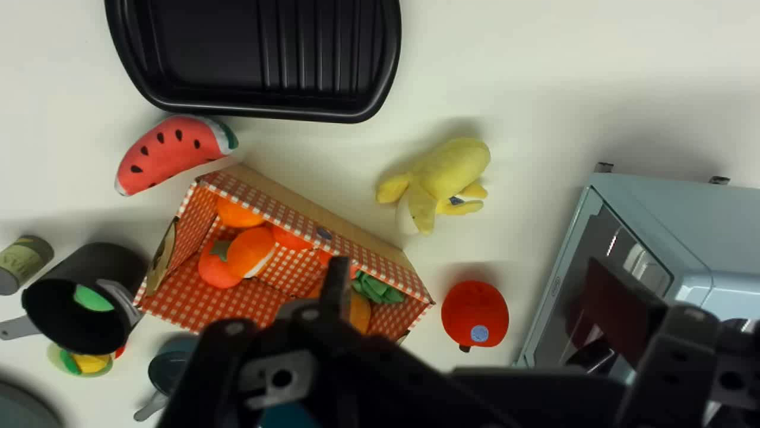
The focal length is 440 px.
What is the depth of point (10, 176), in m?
0.49
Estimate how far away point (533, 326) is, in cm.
58.2
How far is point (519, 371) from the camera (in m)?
0.10
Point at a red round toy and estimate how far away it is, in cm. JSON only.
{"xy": [475, 314], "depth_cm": 50.2}
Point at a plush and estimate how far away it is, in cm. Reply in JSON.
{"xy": [360, 312], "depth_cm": 50.4}
